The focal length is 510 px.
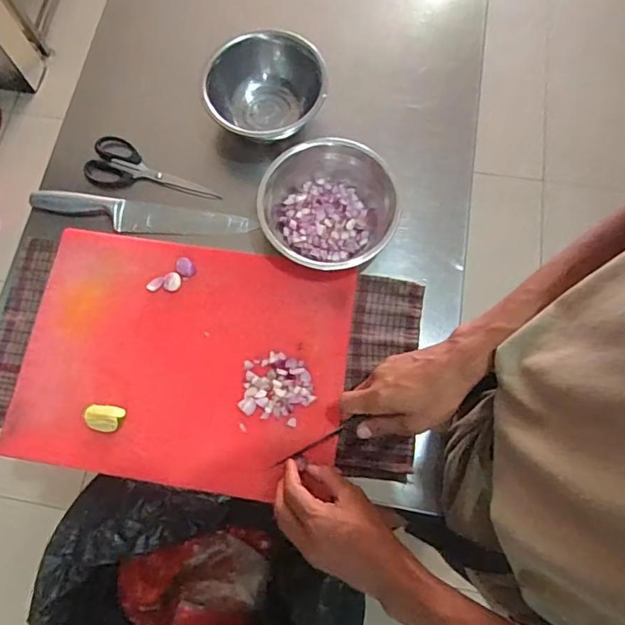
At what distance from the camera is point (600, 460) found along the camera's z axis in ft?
1.094

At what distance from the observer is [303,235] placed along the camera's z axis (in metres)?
0.661

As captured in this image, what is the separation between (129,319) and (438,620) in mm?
451

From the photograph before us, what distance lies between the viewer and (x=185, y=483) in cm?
57.8

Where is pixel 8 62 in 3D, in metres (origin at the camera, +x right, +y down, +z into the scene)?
(-0.985, -0.808, 1.560)

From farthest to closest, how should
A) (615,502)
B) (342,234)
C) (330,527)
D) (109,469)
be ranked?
(342,234)
(109,469)
(330,527)
(615,502)

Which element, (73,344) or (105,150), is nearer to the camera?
(73,344)

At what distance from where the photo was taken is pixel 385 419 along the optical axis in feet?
1.732

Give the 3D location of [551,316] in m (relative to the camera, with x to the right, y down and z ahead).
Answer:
(0.199, 0.002, 0.446)

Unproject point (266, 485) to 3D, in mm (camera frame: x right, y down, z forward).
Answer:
(-54, 193, 579)

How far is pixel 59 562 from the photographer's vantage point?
0.819 m

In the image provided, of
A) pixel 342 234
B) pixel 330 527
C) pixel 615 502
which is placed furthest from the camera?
pixel 342 234

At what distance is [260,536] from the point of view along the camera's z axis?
3.285 ft

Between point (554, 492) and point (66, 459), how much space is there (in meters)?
0.489

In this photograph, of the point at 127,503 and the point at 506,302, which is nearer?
the point at 506,302

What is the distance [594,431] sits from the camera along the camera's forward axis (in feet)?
1.128

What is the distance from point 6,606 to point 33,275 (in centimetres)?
129.5

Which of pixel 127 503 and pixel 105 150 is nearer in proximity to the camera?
pixel 105 150

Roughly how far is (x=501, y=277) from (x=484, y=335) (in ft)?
4.740

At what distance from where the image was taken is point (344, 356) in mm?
624

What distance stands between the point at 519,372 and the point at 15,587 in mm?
1626

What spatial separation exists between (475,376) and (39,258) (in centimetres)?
56.3

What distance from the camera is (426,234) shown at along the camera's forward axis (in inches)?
26.96
